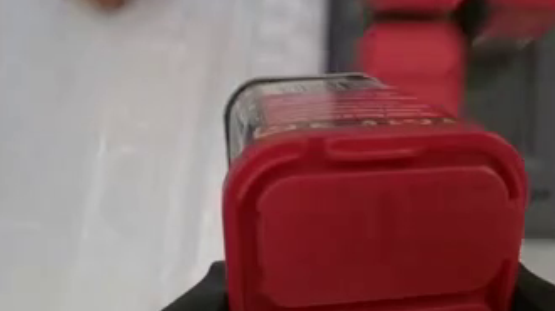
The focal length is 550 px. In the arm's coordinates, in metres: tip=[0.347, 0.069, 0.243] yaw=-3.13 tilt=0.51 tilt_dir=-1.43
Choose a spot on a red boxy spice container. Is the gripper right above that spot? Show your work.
Red boxy spice container: at (372, 308)
Going straight down, the gripper lands at: (365, 293)
Error right in the image ≈ 0.001 m
Error up in the image ≈ -0.002 m
Image right, in the arm's axes = (cos(yaw), sin(yaw)) = (cos(-3.13), sin(-3.13)) = (-1.000, -0.012)
Image up, in the arm's axes = (-sin(yaw), cos(yaw)) = (0.012, -1.000)
Move = error right × image right + error up × image up = 0.001 × (-1.000, -0.012) + (-0.002) × (0.012, -1.000) = (-0.001, 0.002) m
Goal = tip + move = (0.347, 0.069) + (-0.001, 0.002) = (0.346, 0.071) m
Length of the move = √((-0.001)² + 0.002²) = 0.002 m
Lined up (within 0.02 m)? 0.002 < 0.02, so yes
